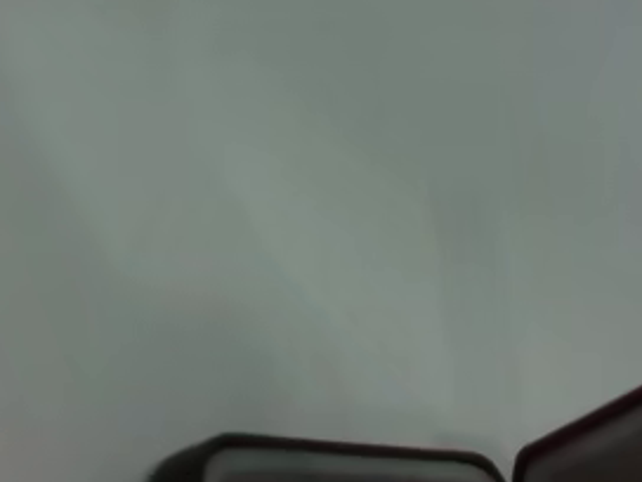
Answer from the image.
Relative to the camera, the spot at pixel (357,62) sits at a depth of 0.264 m.
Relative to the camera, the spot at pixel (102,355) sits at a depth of 0.209 m.
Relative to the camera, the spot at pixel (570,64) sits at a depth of 0.307 m.
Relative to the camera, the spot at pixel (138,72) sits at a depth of 0.230 m.
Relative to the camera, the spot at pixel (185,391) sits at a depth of 0.216 m.
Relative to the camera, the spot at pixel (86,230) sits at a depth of 0.214 m.
